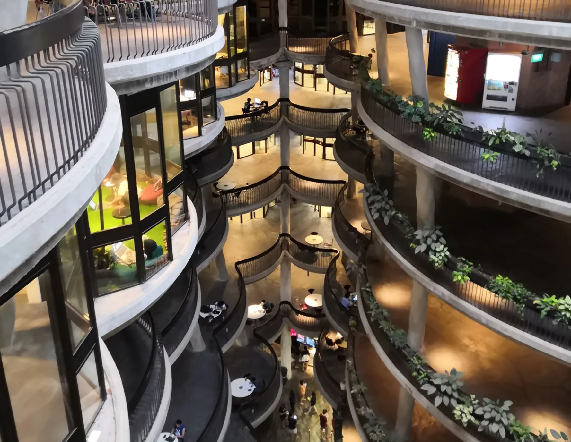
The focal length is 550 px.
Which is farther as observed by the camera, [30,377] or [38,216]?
[30,377]

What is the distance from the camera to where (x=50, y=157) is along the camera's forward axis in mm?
5465

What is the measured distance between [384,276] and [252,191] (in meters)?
9.97

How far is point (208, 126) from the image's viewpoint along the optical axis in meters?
18.3

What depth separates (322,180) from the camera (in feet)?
89.3

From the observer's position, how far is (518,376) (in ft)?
47.9

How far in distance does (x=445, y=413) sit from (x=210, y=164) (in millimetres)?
13704

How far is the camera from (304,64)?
37.9 m

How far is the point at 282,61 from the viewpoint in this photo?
27562 millimetres

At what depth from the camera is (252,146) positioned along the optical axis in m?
34.3

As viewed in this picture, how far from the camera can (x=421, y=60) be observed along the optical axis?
13242 millimetres

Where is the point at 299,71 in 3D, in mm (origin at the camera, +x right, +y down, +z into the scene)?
(917, -10092, 37281)

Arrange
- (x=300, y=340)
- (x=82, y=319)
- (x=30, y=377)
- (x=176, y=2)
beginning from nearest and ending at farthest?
(x=30, y=377) < (x=82, y=319) < (x=176, y=2) < (x=300, y=340)

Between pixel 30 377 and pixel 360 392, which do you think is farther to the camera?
pixel 360 392

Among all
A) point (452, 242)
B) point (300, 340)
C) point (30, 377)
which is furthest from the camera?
point (300, 340)

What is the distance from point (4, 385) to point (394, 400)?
1391 centimetres

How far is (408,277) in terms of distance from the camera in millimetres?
18578

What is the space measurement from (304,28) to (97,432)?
26143 millimetres

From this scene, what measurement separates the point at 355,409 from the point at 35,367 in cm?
1232

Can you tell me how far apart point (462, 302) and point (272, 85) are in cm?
2786

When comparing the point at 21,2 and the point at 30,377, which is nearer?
the point at 30,377

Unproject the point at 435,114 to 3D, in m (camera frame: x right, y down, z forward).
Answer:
(3.41, -2.41, 12.58)

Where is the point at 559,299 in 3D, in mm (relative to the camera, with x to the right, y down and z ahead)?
(5479, 1569, 11086)
